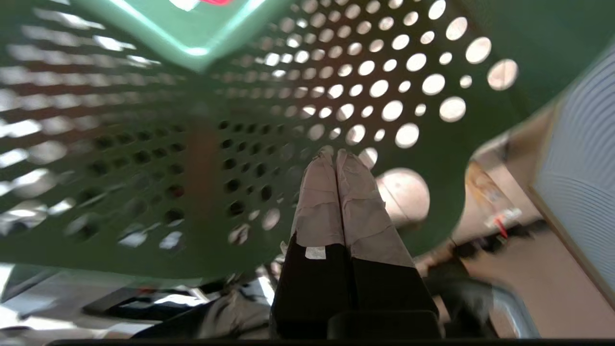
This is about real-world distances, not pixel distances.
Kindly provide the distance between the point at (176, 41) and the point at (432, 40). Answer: 32.0 centimeters or so.
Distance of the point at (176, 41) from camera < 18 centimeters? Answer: no
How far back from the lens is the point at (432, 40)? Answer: Around 26.1 centimeters.
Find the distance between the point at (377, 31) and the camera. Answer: Around 29.6 centimeters.
